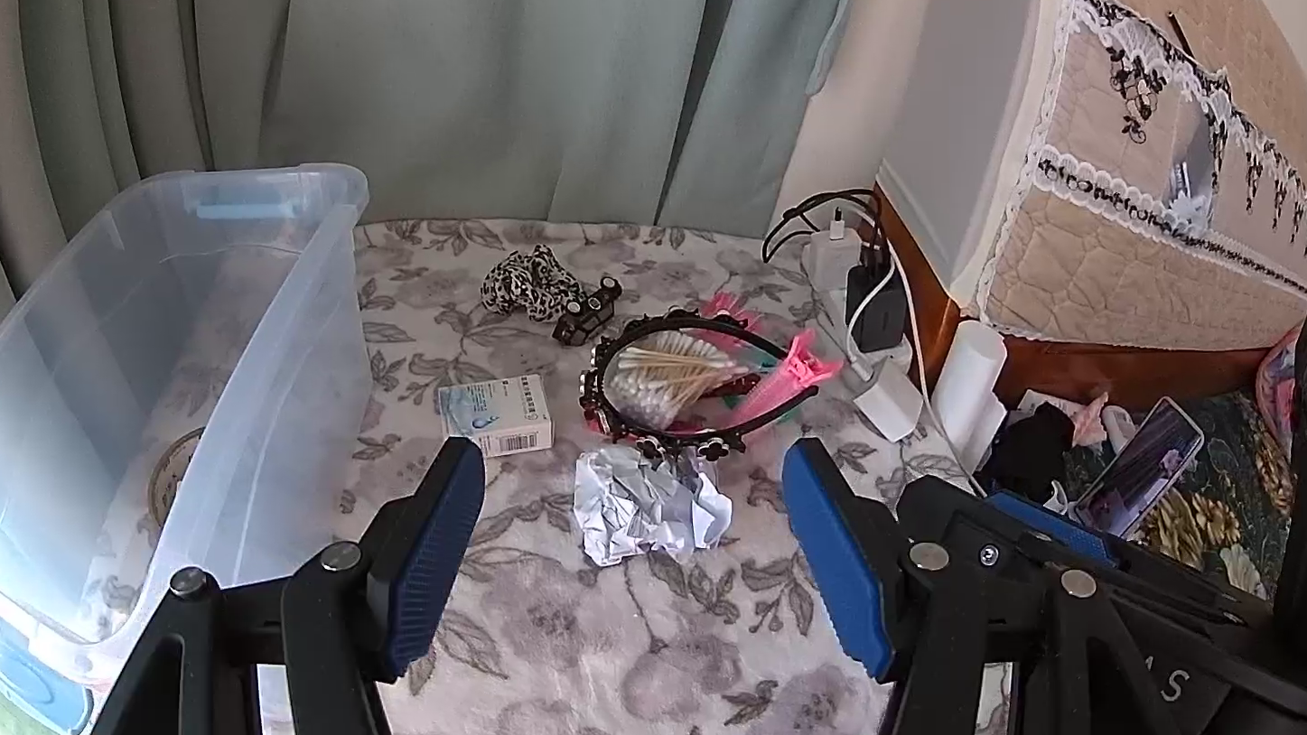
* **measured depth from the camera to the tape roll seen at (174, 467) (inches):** 9.4
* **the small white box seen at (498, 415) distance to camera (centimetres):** 34.6
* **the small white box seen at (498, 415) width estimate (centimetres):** 7.0
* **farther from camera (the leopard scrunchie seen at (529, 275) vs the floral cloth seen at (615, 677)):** leopard scrunchie
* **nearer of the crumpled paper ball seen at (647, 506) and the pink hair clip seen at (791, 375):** crumpled paper ball
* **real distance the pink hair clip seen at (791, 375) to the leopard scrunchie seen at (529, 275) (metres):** 0.217
